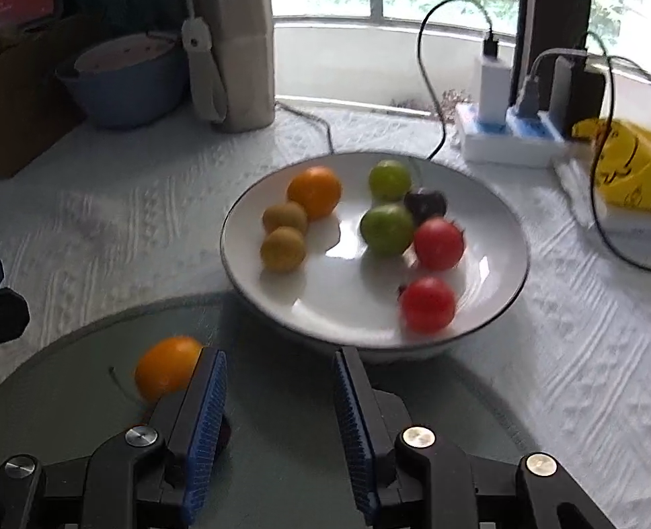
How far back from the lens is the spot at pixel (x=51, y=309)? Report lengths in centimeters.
Its depth is about 22.7 cm.
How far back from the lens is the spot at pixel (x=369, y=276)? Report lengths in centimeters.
Its depth is about 23.8 cm.
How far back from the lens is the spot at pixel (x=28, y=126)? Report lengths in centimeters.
Its depth is about 34.9 cm.
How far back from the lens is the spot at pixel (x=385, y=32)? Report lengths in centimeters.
Its depth is about 157.8 cm.
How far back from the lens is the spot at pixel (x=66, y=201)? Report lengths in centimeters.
Its depth is about 30.9 cm.
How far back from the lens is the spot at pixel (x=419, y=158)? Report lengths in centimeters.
Its depth is about 28.5 cm.
